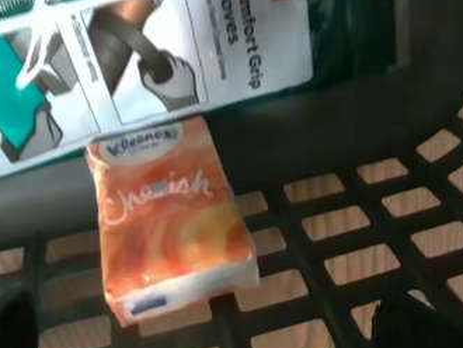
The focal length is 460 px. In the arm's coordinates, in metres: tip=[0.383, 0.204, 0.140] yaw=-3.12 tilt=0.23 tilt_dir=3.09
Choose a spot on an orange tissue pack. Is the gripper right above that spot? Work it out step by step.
Orange tissue pack: at (170, 221)
Going straight down, the gripper lands at: (141, 115)
Error right in the image ≈ 0.004 m
Error up in the image ≈ -0.020 m
Image right, in the arm's axes = (cos(yaw), sin(yaw)) = (cos(-3.12), sin(-3.12)) = (-1.000, -0.022)
Image up, in the arm's axes = (-sin(yaw), cos(yaw)) = (0.022, -1.000)
Move = error right · image right + error up · image up = 0.004 · (-1.000, -0.022) + (-0.020) · (0.022, -1.000) = (-0.004, 0.020) m
Goal = tip + move = (0.383, 0.204) + (-0.004, 0.020) = (0.379, 0.224) m
Length of the move = √((-0.004)² + 0.020²) = 0.02040 m
Lined up (within 0.02 m)? 0.02040 ≥ 0.02, so no
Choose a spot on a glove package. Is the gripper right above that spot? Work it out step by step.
Glove package: at (32, 38)
Going straight down, the gripper lands at: (141, 115)
Error right in the image ≈ -0.037 m
Error up in the image ≈ 0.034 m
Image right, in the arm's axes = (cos(yaw), sin(yaw)) = (cos(-3.12), sin(-3.12)) = (-1.000, -0.022)
Image up, in the arm's axes = (-sin(yaw), cos(yaw)) = (0.022, -1.000)
Move = error right · image right + error up · image up = -0.037 · (-1.000, -0.022) + 0.034 · (0.022, -1.000) = (0.038, -0.033) m
Goal = tip + move = (0.383, 0.204) + (0.038, -0.033) = (0.421, 0.171) m
Length of the move = √(0.038² + (-0.033)²) = 0.050 m
Lined up (within 0.02 m)? 0.050 ≥ 0.02, so no
